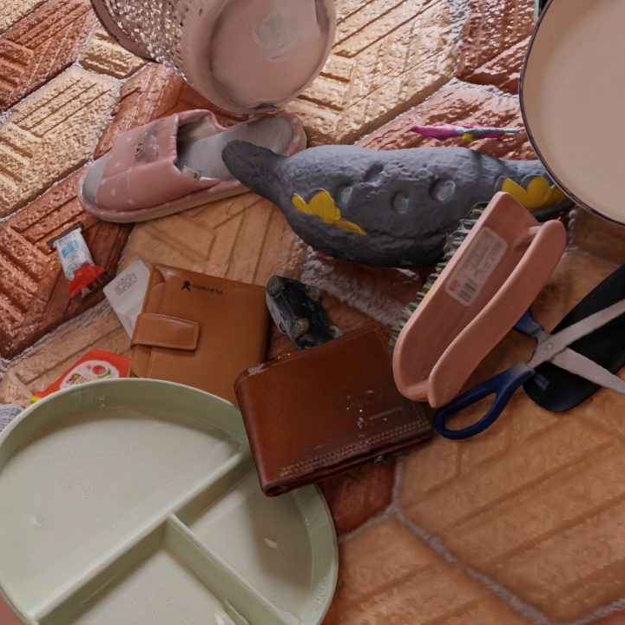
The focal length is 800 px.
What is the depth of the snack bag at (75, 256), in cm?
82.4
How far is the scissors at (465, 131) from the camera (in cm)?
60.7
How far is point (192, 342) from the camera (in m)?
0.620
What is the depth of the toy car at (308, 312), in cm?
63.1
